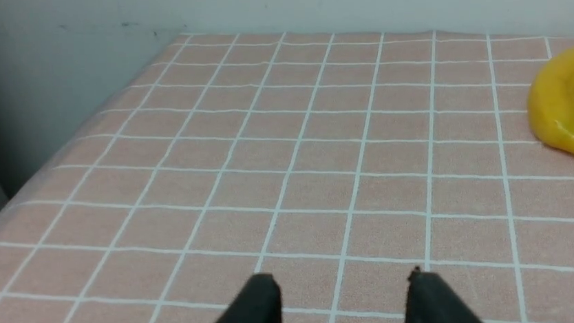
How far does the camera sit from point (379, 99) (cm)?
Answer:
48.8 centimetres
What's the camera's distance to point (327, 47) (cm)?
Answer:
57.1 centimetres
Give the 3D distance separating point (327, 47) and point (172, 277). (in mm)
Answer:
294 millimetres
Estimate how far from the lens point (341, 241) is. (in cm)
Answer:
36.1 centimetres
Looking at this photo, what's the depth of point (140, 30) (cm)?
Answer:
65.0 centimetres
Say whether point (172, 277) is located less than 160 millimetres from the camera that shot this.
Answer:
no
